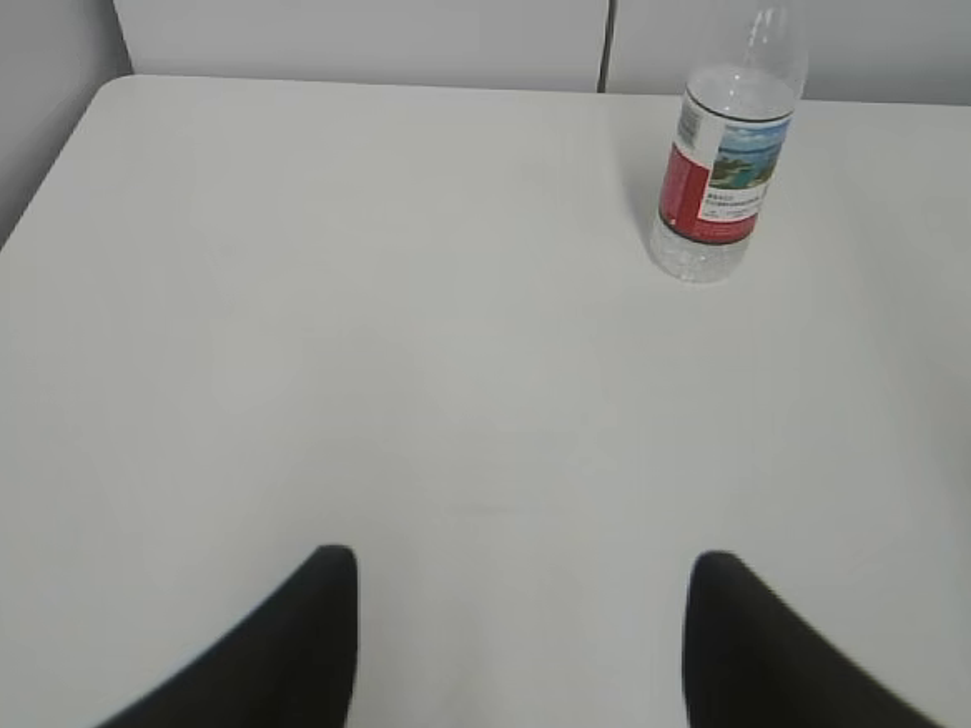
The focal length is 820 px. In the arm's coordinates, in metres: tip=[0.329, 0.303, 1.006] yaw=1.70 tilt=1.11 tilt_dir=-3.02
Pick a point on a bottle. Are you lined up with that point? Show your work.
Bottle: pixel (750, 70)
Spot straight below the gripper: below the picture
Offset right in the picture: about 0.122 m
Offset up in the picture: about 0.357 m
Picture right, in the arm's axes = (cos(yaw), sin(yaw)) = (cos(1.70), sin(1.70)) = (-0.129, 0.992)
Picture up, in the arm's axes = (-sin(yaw), cos(yaw)) = (-0.992, -0.129)
Move = offset right * picture right + offset up * picture up = 0.122 * (-0.129, 0.992) + 0.357 * (-0.992, -0.129) = (-0.370, 0.075) m
Target = tip + move = (0.329, 0.303) + (-0.370, 0.075) = (-0.041, 0.378) m
Distance to move = sqrt((-0.370)^2 + 0.075^2) = 0.378 m
Lined up (within 0.02 m)? 0.378 >= 0.02, so no
